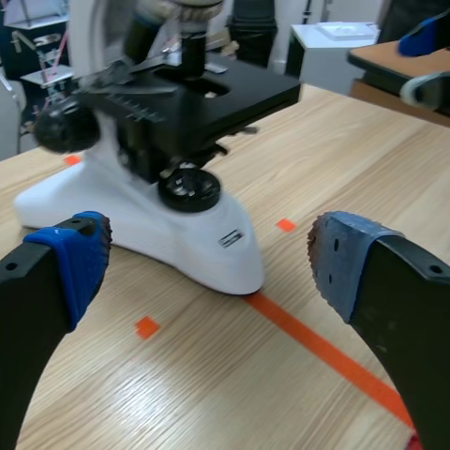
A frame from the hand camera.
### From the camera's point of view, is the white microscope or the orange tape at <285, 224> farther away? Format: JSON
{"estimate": "orange tape"}

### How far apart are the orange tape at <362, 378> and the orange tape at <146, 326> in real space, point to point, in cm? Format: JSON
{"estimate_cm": 19.1}

